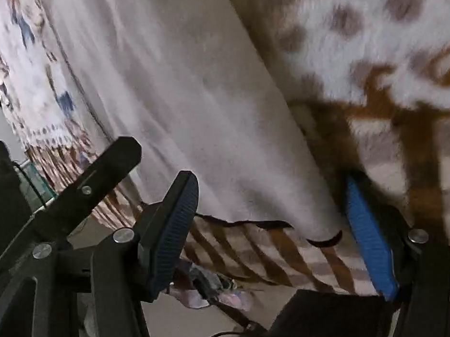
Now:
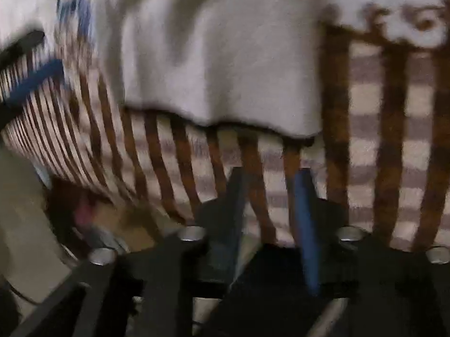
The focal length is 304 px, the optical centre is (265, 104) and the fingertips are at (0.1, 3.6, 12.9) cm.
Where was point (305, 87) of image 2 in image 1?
[305, 194]
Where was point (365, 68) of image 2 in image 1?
[377, 146]
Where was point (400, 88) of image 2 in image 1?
[430, 162]
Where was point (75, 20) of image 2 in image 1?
[77, 116]
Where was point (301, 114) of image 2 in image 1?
[315, 220]
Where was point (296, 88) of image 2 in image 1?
[297, 195]
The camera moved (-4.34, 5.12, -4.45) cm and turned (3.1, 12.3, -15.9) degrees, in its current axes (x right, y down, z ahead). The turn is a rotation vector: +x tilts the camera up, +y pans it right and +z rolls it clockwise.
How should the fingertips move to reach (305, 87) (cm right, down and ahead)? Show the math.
Same point in image 1: (305, 194)
Lens distortion: small
Without the rotation = (305, 194) rotated by (-3.1, -12.3, 15.9) degrees = (211, 211)
Disparity in y = 211 − 87 = 124 px
Pixels from centre = 211 − 104 = 107 px
Depth = (focal length × move down − pixels from centre × move ahead) / disparity = (304 × 5.12 − 107 × (-4.45)) / 124 = (1556.48 − (-476.15)) / 124 = 2032.63 / 124 = 16.4 cm
Right of the camera = (x − centre x) × depth / focal length = (305 − 265) × 16.4 / 304 = 2.2 cm
Down from the camera = (y − centre y) × depth / focal length = (87 − 104) × 16.4 / 304 = -0.9 cm
Offset = (right, down, depth) − fingertips = (2.2, -0.9, 16.4) − (0.1, 3.6, 12.9) = (2.1, -4.5, 3.5) cm
Between the fingers? no
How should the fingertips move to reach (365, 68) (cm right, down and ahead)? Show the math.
Same point in image 1: (377, 146)
Lens distortion: small
Without the rotation = (377, 146) rotated by (-3.1, -12.3, 15.9) degrees = (292, 180)
Disparity in y = 180 − 68 = 112 px
Pixels from centre = 180 − 104 = 76 px
Depth = (focal length × move down − pixels from centre × move ahead) / disparity = (304 × 5.12 − 76 × (-4.45)) / 112 = (1556.48 − (-338.2)) / 112 = 1894.68 / 112 = 16.9 cm
Right of the camera ≈ 5.8 cm
Down from the camera ≈ -2.1 cm
Offset = (right, down, depth) − fingertips = (5.8, -2.1, 16.9) − (0.1, 3.6, 12.9) = (5.7, -5.7, 4.0) cm
Between the fingers? no
